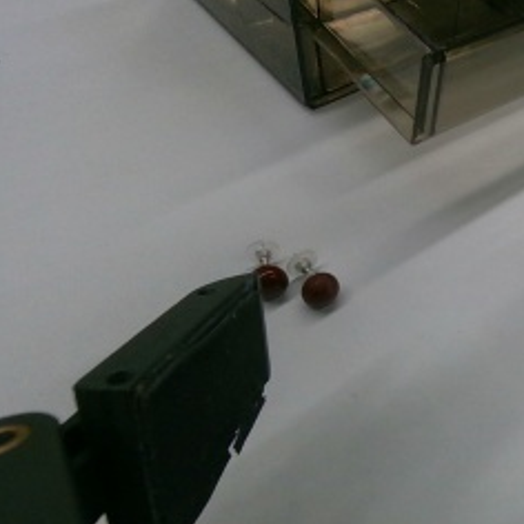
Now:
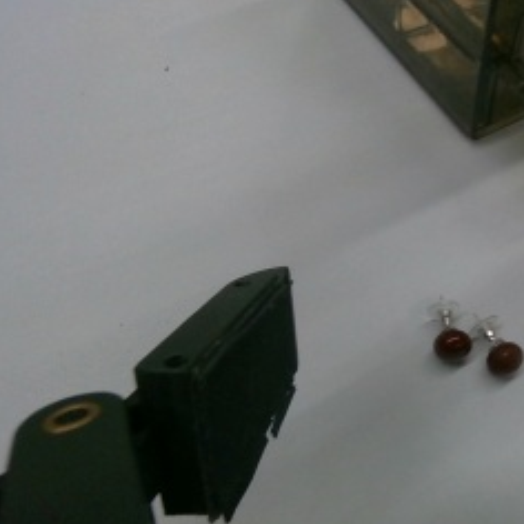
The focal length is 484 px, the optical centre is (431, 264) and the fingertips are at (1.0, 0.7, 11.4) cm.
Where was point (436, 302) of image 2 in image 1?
[256, 244]
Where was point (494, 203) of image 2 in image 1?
[327, 160]
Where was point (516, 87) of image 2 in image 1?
[336, 53]
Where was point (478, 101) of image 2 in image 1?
[302, 66]
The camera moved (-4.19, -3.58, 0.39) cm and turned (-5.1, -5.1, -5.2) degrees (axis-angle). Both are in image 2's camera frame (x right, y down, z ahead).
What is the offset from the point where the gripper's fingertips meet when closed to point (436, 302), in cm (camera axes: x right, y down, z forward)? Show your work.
Same point in image 1: (256, 244)
Lens distortion: small
Without the rotation = (256, 244) rotated by (5.1, 5.1, 5.2) degrees = (306, 188)
Disparity in x = 306 − 436 = -130 px
Pixels from centre = 306 − 431 = -125 px
Depth = (focal length × move right − pixels from centre × move ahead) ÷ disparity = (484 × (-4.19) − (-125) × 0.39) ÷ (-130) = (-2027.96 − (-48.75)) ÷ (-130) = -1979.21 ÷ (-130) = 15.2 cm
Right of the camera = (x − centre x) × depth ÷ focal length = (436 − 431) × 15.2 ÷ 484 = 0.2 cm
Down from the camera = (y − centre y) × depth ÷ focal length = (302 − 264) × 15.2 ÷ 484 = 1.2 cm
From the fingertips = (right, down, depth) − fingertips = (0.2, 1.2, 15.2) − (1.0, 0.7, 11.4) = (-0.8, 0.5, 3.8) cm
Between the fingers? no
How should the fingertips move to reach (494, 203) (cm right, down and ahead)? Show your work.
Same point in image 1: (327, 160)
Lens distortion: small
Without the rotation = (327, 160) rotated by (5.1, 5.1, 5.2) degrees = (381, 109)
Disparity in x = 381 − 494 = -113 px
Pixels from centre = 381 − 431 = -50 px
Depth = (focal length × move right − pixels from centre × move ahead) ÷ disparity = (484 × (-4.19) − (-50) × 0.39) ÷ (-113) = (-2027.96 − (-19.5)) ÷ (-113) = -2008.46 ÷ (-113) = 17.8 cm
Right of the camera = (x − centre x) × depth ÷ focal length = (494 − 431) × 17.8 ÷ 484 = 2.3 cm
Down from the camera = (y − centre y) × depth ÷ focal length = (203 − 264) × 17.8 ÷ 484 = -2.2 cm
From the fingertips = (right, down, depth) − fingertips = (2.3, -2.2, 17.8) − (1.0, 0.7, 11.4) = (1.3, -2.9, 6.4) cm
Between the fingers? no
